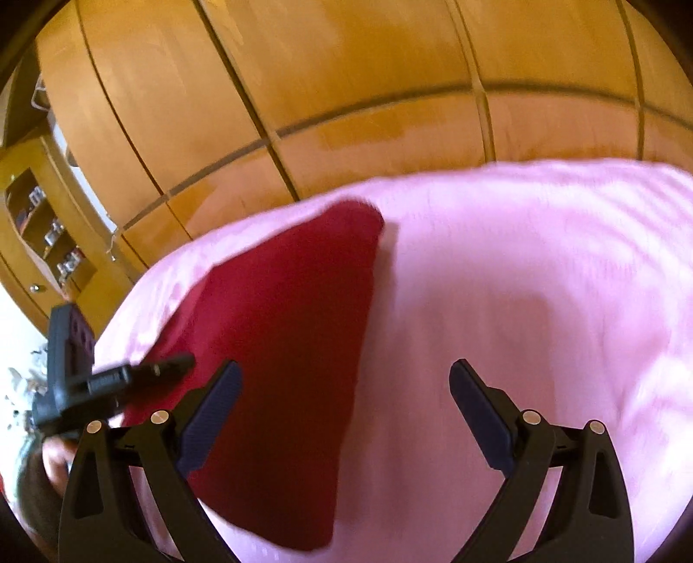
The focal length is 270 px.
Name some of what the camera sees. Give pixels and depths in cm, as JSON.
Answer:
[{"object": "bedspread", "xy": [542, 282], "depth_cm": 18.8}]

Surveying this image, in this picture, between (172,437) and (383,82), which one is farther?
(383,82)

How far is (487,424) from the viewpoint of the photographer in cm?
7.6

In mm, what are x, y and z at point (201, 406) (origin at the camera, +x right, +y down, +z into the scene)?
(-51, 41, 77)

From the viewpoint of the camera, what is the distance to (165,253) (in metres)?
0.684

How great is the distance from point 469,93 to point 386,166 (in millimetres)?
181

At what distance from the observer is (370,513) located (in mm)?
123

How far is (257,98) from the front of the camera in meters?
0.335

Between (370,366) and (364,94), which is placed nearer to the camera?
(370,366)

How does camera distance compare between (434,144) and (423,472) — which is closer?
(423,472)

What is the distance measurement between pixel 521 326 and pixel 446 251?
10.7 cm

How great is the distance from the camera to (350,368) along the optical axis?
0.579ft

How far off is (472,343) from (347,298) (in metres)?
0.101

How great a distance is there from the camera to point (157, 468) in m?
0.044

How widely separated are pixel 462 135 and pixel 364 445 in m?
0.402

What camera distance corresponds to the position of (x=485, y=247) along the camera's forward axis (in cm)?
23.6

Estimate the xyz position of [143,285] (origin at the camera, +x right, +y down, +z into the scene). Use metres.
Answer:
(-0.404, -0.009, 0.419)

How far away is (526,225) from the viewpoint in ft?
0.770
